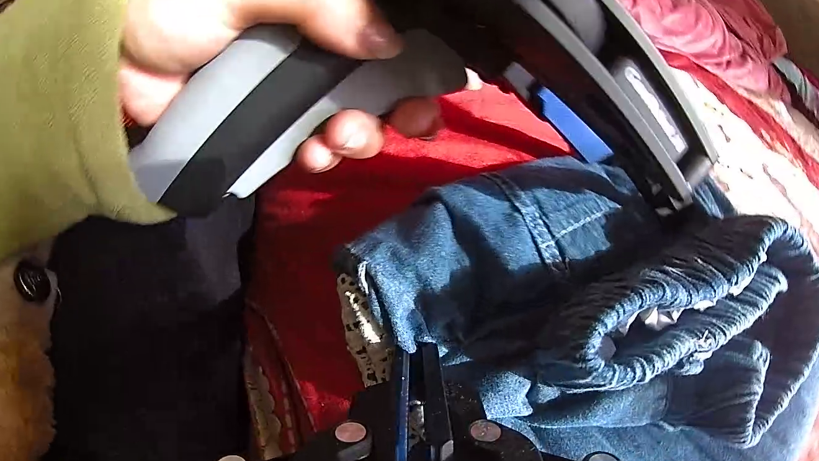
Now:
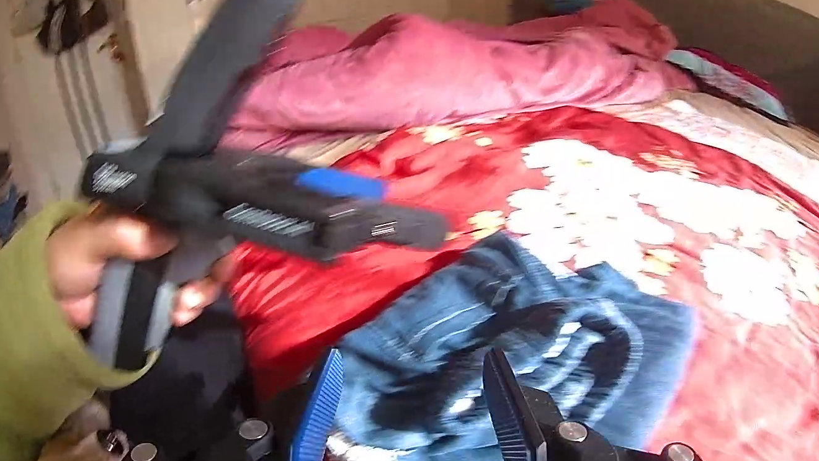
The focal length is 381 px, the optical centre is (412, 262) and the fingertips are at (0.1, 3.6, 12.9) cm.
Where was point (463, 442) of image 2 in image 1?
[599, 412]
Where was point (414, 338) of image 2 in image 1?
[562, 229]
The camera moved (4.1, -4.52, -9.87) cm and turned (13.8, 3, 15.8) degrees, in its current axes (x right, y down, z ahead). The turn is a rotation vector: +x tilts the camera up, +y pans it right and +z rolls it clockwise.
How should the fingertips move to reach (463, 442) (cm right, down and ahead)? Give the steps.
Match in image 1: (599, 412)
Lens distortion: too large to triangulate
Depth by eye: about 19.5 cm
Right of the camera: about 2.9 cm
Down from the camera: about 10.0 cm
Offset = (right, down, depth) - fingertips = (2.9, 10.0, 19.5) - (0.1, 3.6, 12.9) = (2.8, 6.4, 6.6) cm
Between the fingers? no
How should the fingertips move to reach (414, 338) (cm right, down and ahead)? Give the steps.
Match in image 1: (562, 229)
Lens distortion: small
Corrected for the turn = (562, 229) rotated by (-13.8, -3, -15.8) degrees = (537, 284)
Shift in x = 537 - 414 = 123 px
Pixels from centre = 537 - 412 = 125 px
Depth = (focal length * move right - pixels from centre * move ahead) / shift = (381 * 4.1 - 125 * (-9.87)) / 123 = (1562.1 - (-1233.75)) / 123 = 2795.85 / 123 = 22.7 cm
Right of the camera = (x - centre x) * depth / focal length = (414 - 412) * 22.7 / 381 = 0.1 cm
Down from the camera = (y - centre y) * depth / focal length = (338 - 262) * 22.7 / 381 = 4.5 cm
Offset = (right, down, depth) - fingertips = (0.1, 4.5, 22.7) - (0.1, 3.6, 12.9) = (0.0, 0.9, 9.8) cm
Between the fingers? no
